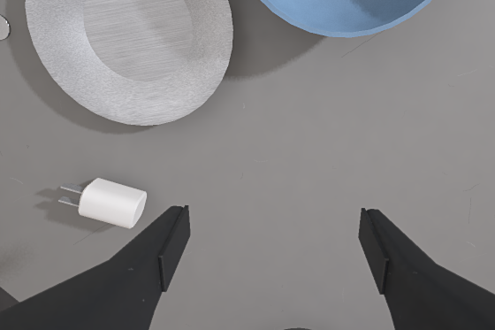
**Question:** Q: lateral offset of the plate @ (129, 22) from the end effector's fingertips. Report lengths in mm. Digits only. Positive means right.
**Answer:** -107

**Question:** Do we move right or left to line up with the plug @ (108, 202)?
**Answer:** left

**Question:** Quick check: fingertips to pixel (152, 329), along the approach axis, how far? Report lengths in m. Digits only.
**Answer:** 0.162

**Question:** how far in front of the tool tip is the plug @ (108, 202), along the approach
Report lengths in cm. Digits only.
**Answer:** 13.0

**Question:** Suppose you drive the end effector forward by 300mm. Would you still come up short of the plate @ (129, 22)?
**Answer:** no

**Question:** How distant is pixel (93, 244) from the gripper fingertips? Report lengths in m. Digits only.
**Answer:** 0.263

